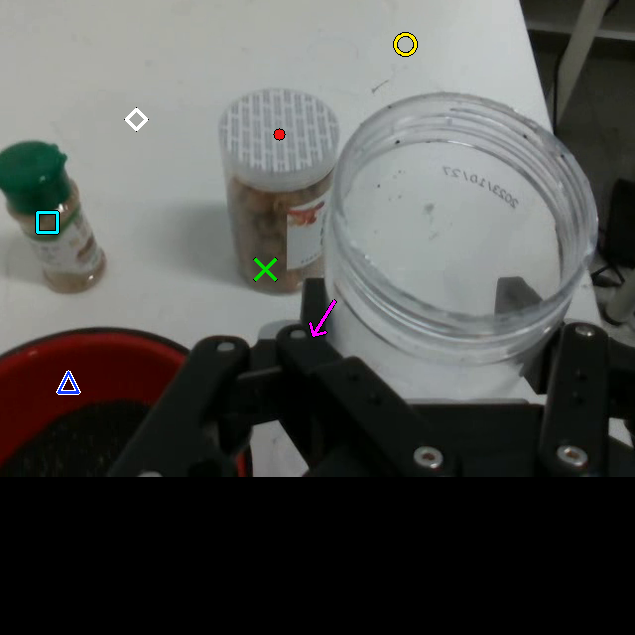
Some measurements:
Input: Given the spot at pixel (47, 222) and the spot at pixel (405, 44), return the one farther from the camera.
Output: the spot at pixel (405, 44)
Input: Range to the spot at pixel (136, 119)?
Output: roughly 48.7cm
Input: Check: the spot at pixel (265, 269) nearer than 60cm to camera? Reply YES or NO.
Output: YES
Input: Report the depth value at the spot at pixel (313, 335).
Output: roughly 14.4cm
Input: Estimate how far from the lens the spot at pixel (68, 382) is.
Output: roughly 31.2cm
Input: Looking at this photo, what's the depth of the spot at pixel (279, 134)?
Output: roughly 31.5cm
